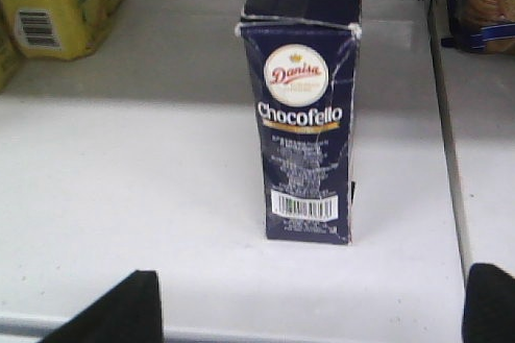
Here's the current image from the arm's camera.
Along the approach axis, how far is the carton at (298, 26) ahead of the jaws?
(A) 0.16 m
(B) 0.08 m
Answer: (B) 0.08 m
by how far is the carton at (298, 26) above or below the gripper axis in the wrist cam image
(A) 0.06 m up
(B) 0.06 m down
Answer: (A) 0.06 m up
